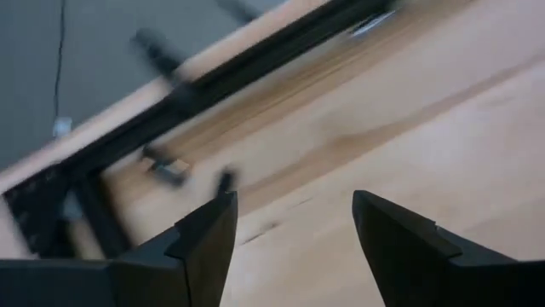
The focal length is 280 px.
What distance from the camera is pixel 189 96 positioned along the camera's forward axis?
0.228 m

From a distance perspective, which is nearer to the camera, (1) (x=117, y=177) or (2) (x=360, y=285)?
(2) (x=360, y=285)

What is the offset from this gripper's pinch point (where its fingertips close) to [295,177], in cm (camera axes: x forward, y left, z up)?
(11.9, -0.7, 0.1)

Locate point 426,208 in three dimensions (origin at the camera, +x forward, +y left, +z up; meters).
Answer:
(0.216, -0.120, -0.041)

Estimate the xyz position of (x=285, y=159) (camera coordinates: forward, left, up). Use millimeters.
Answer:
(229, -9, -3)

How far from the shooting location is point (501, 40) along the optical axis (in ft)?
0.677

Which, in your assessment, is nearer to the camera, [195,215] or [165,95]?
[195,215]

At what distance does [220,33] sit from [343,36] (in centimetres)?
10.8

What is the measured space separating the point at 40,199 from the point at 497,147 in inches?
14.68

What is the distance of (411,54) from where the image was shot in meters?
0.215

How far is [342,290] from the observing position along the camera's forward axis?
0.225m

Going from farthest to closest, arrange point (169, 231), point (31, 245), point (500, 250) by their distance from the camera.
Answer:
1. point (31, 245)
2. point (500, 250)
3. point (169, 231)

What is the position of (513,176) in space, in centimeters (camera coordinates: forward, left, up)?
(20.8, -18.2, -1.5)

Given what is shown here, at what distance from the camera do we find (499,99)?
0.208m

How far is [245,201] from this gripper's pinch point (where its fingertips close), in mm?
130

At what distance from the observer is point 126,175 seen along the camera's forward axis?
24.6 cm

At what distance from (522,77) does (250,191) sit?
0.226 metres

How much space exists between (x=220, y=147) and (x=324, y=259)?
0.127 metres

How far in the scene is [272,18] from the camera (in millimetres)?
218

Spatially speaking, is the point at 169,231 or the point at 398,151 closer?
the point at 169,231

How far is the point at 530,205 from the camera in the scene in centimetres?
20.6

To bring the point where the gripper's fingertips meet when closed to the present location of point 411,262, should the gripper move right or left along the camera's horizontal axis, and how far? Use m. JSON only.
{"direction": "right", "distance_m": 0.025}

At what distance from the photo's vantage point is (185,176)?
0.239 meters

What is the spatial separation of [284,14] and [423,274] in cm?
20.7

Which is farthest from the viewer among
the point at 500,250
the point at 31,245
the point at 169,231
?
the point at 31,245

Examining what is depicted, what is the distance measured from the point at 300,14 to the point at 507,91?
0.553 feet

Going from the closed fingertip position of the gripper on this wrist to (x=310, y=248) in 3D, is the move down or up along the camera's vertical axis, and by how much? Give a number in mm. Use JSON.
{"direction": "down", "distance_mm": 57}
